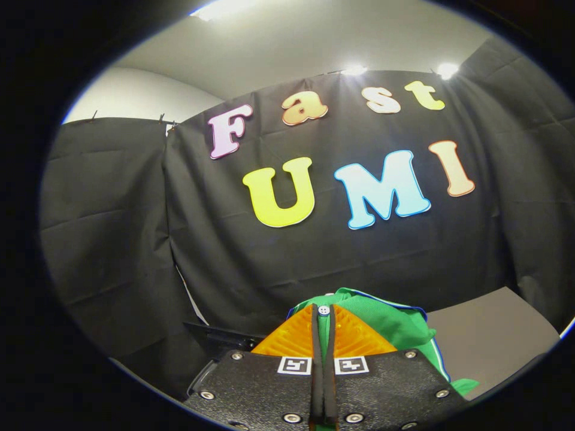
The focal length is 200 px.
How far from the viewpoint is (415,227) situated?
2.148ft

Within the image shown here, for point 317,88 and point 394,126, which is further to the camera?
point 317,88

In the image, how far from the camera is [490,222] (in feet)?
1.650

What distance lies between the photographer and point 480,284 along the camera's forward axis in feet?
1.681

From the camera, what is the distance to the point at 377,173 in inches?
28.34

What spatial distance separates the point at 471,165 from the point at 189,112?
2269 millimetres

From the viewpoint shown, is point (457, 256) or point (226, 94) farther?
point (226, 94)

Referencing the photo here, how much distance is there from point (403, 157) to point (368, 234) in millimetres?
408

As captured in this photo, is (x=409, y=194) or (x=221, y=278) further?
(x=221, y=278)

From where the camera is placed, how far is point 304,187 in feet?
2.742

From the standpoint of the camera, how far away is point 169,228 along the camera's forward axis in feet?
2.865

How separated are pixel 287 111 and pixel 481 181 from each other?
3.325ft

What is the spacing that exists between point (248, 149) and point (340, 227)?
24.41 inches

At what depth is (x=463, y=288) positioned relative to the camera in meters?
0.550

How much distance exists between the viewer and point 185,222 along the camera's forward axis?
87.8 cm

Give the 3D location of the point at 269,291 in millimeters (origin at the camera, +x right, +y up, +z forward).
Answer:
(-92, -385, 815)

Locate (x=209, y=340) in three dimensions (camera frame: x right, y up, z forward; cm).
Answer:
(-24.0, -37.9, 39.8)

